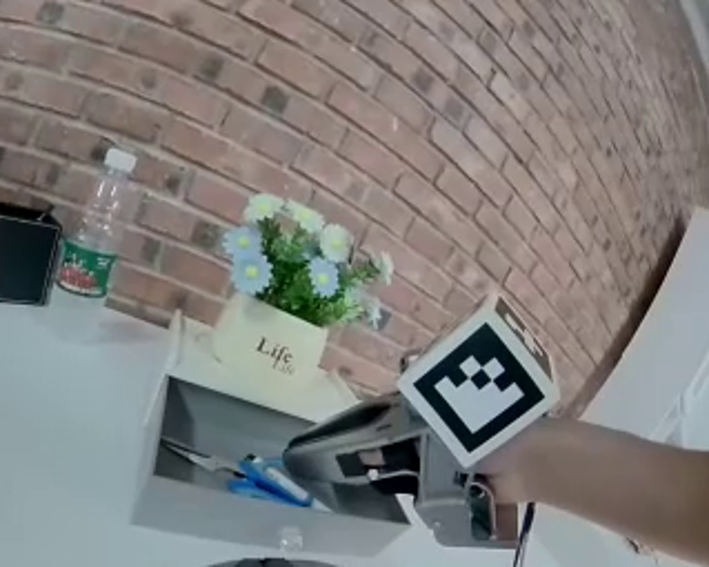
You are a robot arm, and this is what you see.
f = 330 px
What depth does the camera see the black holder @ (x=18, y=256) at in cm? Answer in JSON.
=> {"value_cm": 29.6}
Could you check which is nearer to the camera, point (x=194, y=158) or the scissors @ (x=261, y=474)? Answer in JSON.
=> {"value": "scissors @ (x=261, y=474)"}
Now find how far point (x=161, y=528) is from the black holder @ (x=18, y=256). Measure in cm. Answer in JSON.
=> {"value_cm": 38.3}
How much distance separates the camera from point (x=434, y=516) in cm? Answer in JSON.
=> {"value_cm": 19.9}
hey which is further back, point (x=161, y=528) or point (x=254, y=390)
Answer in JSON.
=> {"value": "point (x=254, y=390)"}
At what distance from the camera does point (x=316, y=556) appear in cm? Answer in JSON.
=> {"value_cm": 22.6}
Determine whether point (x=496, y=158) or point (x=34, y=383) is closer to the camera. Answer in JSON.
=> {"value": "point (x=34, y=383)"}
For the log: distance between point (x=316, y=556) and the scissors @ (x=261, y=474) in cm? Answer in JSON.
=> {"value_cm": 9.0}
